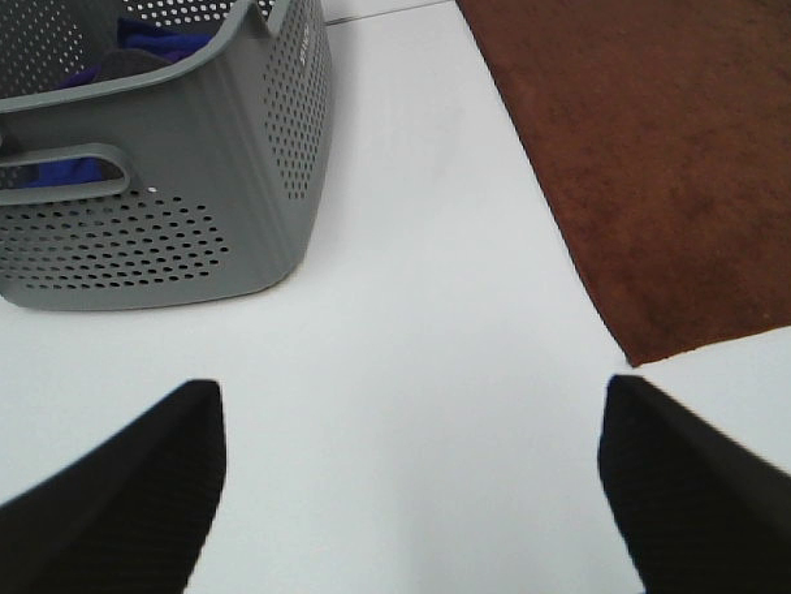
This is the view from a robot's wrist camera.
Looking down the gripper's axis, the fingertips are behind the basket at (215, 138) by 25.4 centimetres.
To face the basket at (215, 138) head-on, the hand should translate 10.4 centimetres left and 0.5 centimetres up.
